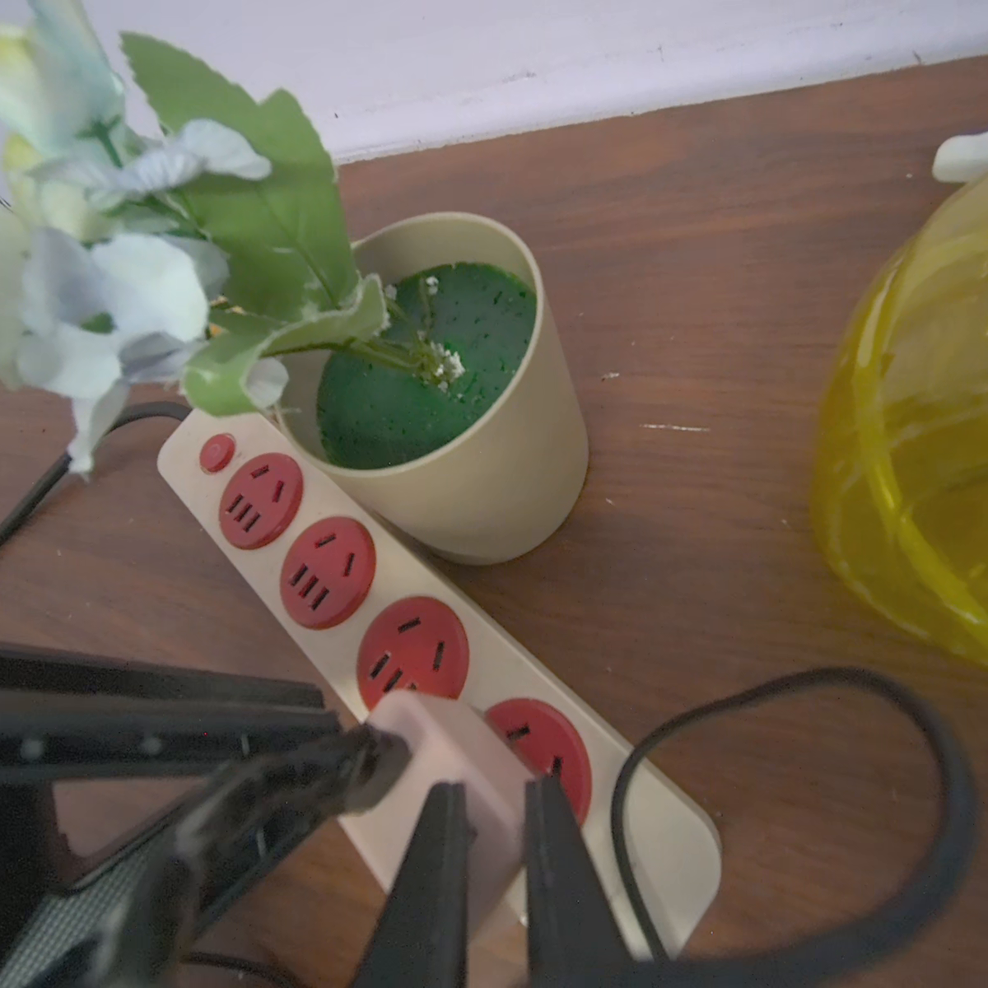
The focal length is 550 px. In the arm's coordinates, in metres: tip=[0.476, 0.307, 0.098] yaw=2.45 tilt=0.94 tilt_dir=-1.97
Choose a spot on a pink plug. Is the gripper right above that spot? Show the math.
Pink plug: at (458, 745)
Where the gripper would land: (487, 809)
Error right in the image ≈ -0.008 m
Error up in the image ≈ 0.009 m
Image right, in the arm's axes = (cos(yaw), sin(yaw)) = (cos(2.45), sin(2.45)) = (-0.770, 0.638)
Image up, in the arm's axes = (-sin(yaw), cos(yaw)) = (-0.638, -0.770)
Move = error right · image right + error up · image up = -0.008 · (-0.770, 0.638) + 0.009 · (-0.638, -0.770) = (0.000, -0.012) m
New position = tip + move = (0.476, 0.307) + (0.000, -0.012) = (0.476, 0.295) m
Distance to move = √(0.000² + (-0.012)²) = 0.012 m
Lined up (within 0.02 m)? 0.012 < 0.02, so yes
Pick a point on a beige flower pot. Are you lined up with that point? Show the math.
Beige flower pot: at (458, 463)
Where the gripper would land: (487, 809)
Error right in the image ≈ -0.012 m
Error up in the image ≈ 0.074 m
Image right, in the arm's axes = (cos(yaw), sin(yaw)) = (cos(2.45), sin(2.45)) = (-0.770, 0.638)
Image up, in the arm's axes = (-sin(yaw), cos(yaw)) = (-0.638, -0.770)
Move = error right · image right + error up · image up = -0.012 · (-0.770, 0.638) + 0.074 · (-0.638, -0.770) = (-0.038, -0.065) m
New position = tip + move = (0.476, 0.307) + (-0.038, -0.065) = (0.438, 0.242) m
Distance to move = √((-0.038)² + (-0.065)²) = 0.075 m
Lined up (within 0.02 m)? 0.075 ≥ 0.02, so no
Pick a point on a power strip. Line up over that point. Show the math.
Power strip: at (327, 570)
Where the gripper would land: (487, 809)
Error right in the image ≈ -0.078 m
Error up in the image ≈ 0.065 m
Image right, in the arm's axes = (cos(yaw), sin(yaw)) = (cos(2.45), sin(2.45)) = (-0.770, 0.638)
Image up, in the arm's axes = (-sin(yaw), cos(yaw)) = (-0.638, -0.770)
Move = error right · image right + error up · image up = -0.078 · (-0.770, 0.638) + 0.065 · (-0.638, -0.770) = (0.019, -0.100) m
New position = tip + move = (0.476, 0.307) + (0.019, -0.100) = (0.495, 0.207) m
Distance to move = √(0.019² + (-0.100)²) = 0.102 m
Lined up before the move (within 0.02 m)? 0.102 ≥ 0.02, so no
